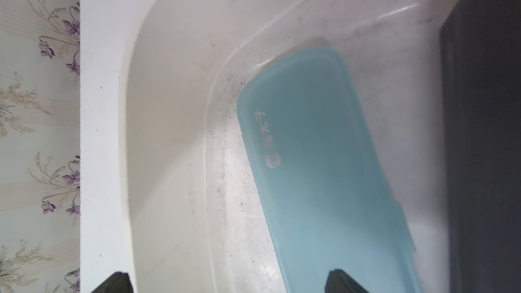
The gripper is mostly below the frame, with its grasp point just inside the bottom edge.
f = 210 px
In the pointing direction, the distance still to close between the jaws and the light blue case at 334,216 is 4.4 centimetres.
With the gripper as reference, the light blue case at 334,216 sits to the right.
